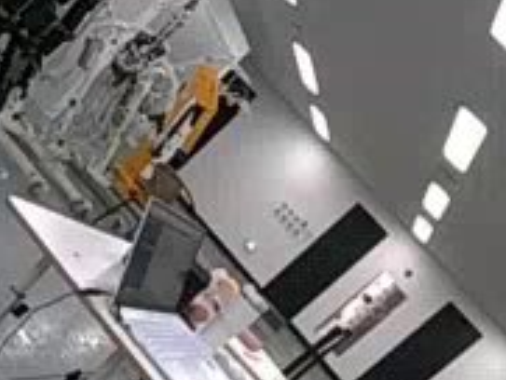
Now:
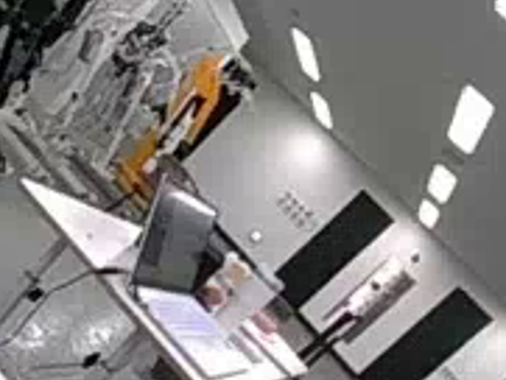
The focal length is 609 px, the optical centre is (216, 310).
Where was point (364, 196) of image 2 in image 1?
[359, 210]
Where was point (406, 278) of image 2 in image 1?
[398, 292]
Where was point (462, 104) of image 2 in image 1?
[457, 125]
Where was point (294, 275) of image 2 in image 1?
[288, 285]
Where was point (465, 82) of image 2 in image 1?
[460, 104]
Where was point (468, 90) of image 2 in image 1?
[462, 112]
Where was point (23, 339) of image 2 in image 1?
[11, 347]
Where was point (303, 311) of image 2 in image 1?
[295, 322]
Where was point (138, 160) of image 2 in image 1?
[135, 167]
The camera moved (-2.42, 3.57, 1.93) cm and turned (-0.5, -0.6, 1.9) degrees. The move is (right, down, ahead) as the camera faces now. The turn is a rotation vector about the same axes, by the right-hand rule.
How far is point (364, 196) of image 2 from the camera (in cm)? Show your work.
Same point in image 1: (359, 210)
Lens distortion: small
With the camera's turn undone = (359, 210) rotated by (0.5, 0.6, -1.9) degrees = (362, 199)
Shift in y = 199 - 196 = 3 px, too small to triangulate
Depth by eye ≈ 817.8 cm
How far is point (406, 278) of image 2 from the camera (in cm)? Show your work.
Same point in image 1: (398, 292)
Lens distortion: small
With the camera's turn undone = (398, 292) rotated by (0.5, 0.6, -1.9) degrees = (404, 280)
Shift in x = 404 - 406 = -2 px, too small to triangulate
Depth by eye ≈ 839.8 cm
